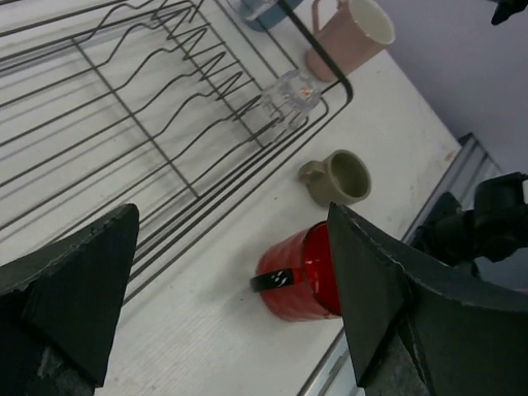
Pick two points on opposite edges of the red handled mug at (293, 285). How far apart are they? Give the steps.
True span ~ 7.8 cm
Edge pixels: (286, 239), (299, 319)
Span in the image = sqrt((299 - 286)**2 + (319 - 239)**2) = 81 px
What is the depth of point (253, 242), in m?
0.44
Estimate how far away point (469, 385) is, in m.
0.06
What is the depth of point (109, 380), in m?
0.32
